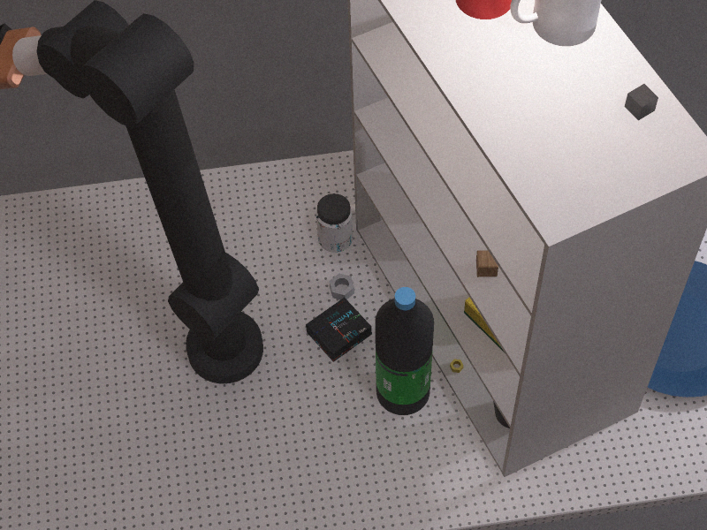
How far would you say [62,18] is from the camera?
12.167ft

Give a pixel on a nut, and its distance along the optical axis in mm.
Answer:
[341, 281], 2298 mm

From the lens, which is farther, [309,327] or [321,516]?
[309,327]

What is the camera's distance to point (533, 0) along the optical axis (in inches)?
67.92

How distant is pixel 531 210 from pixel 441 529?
0.703 m

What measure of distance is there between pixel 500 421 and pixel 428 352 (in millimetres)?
206

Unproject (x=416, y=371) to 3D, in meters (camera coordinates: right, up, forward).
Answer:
(0.096, -0.162, 2.050)

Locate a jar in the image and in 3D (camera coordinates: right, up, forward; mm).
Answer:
(334, 223), at (-32, 70, 2257)

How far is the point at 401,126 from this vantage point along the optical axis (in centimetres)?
204.7

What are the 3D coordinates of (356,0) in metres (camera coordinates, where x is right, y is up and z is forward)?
(0.004, 0.366, 1.858)

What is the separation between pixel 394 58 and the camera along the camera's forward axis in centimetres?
189.8

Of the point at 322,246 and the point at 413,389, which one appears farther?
the point at 322,246

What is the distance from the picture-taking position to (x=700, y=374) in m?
2.195

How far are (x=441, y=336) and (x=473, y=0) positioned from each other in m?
0.715

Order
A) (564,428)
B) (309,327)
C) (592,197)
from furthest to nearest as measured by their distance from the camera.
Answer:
1. (309,327)
2. (564,428)
3. (592,197)

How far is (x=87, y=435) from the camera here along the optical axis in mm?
2170

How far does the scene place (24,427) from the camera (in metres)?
2.179

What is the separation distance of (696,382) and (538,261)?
1.949 ft

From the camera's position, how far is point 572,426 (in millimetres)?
2073
